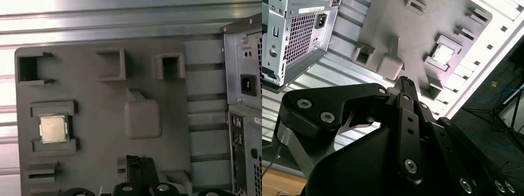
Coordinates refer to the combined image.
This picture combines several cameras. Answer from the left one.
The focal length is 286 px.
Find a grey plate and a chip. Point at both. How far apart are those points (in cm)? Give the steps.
Grey plate: pixel (102, 110), depth ≈ 36.6 cm
Chip: pixel (52, 128), depth ≈ 35.1 cm
Offset across the image ≈ 6.4 cm
Depth offset = 36.6 − 35.1 = 1.5 cm
Distance = √(offset across the image² + depth offset²) = √(6.4² + 1.5²) = 6.6 cm
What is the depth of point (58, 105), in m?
0.358
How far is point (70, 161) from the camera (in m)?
0.363
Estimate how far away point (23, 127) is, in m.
0.362
